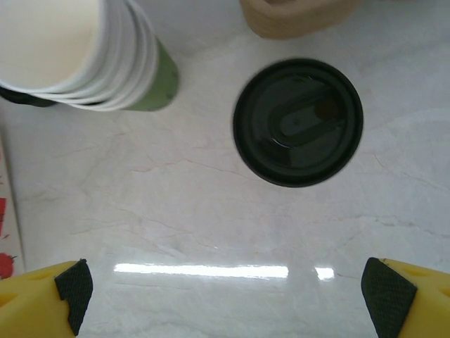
the takeout coffee distance from lens (cm): 18
the takeout coffee grasp width (cm): 9
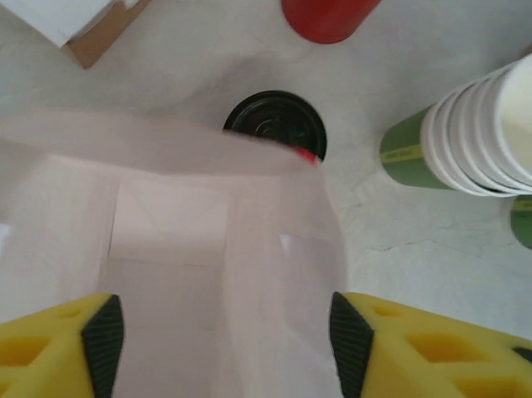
the black lid distance from lens (cm): 33
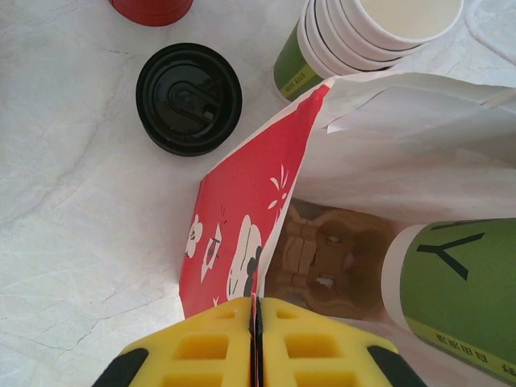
the loose black lid distance from lens (cm): 28
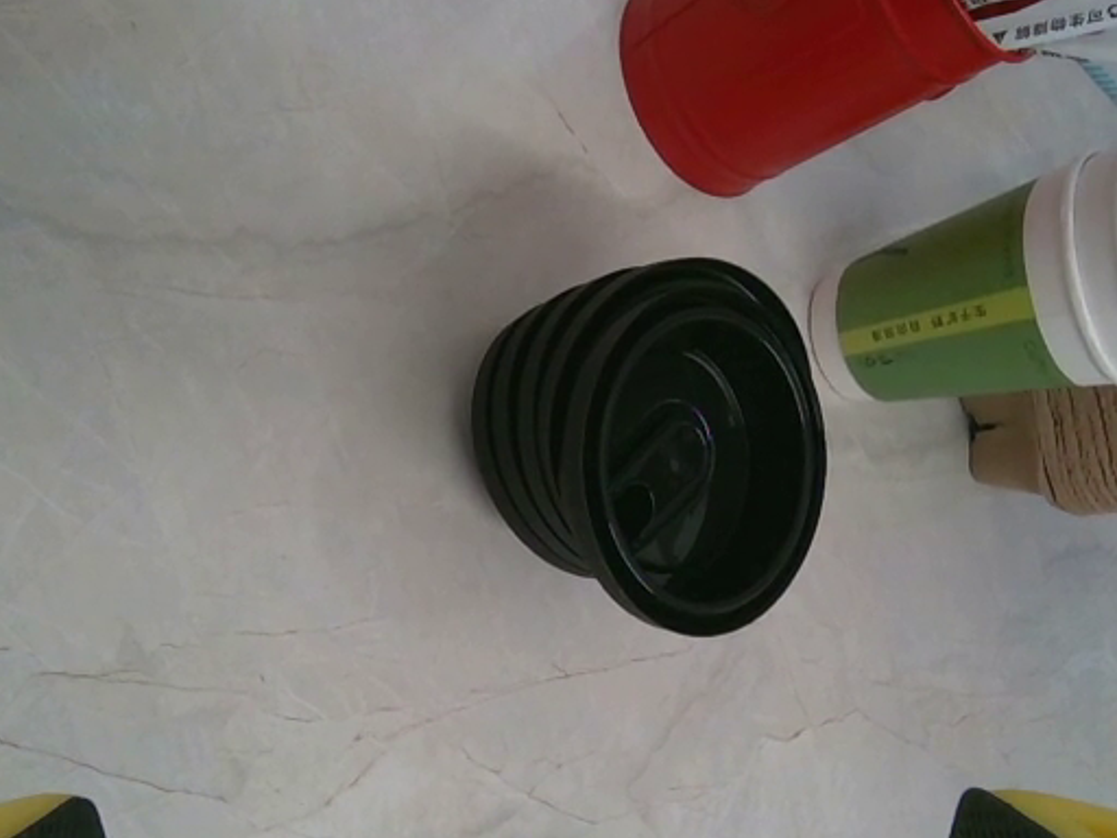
the black lids distance from lens (cm): 24
